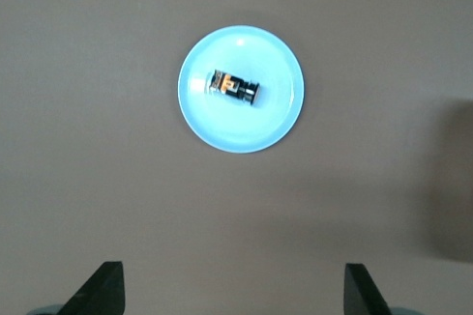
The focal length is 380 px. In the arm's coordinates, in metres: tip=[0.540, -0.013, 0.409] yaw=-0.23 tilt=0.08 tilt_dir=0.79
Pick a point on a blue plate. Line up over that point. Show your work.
Blue plate: at (245, 51)
Spot straight below the gripper: (240, 177)
Offset right in the picture ≈ 0.012 m
Offset up in the picture ≈ 0.191 m
Picture right, in the arm's axes = (cos(yaw), sin(yaw)) = (cos(-0.23), sin(-0.23)) = (0.974, -0.228)
Picture up, in the arm's axes = (-sin(yaw), cos(yaw)) = (0.228, 0.974)
Move = offset right · picture right + offset up · picture up = 0.012 · (0.974, -0.228) + 0.191 · (0.228, 0.974) = (0.055, 0.183) m
Target = tip + move = (0.540, -0.013) + (0.055, 0.183) = (0.595, 0.170) m
Distance to move = √(0.055² + 0.183²) = 0.191 m
Lined up already (within 0.02 m)? 0.191 ≥ 0.02, so no
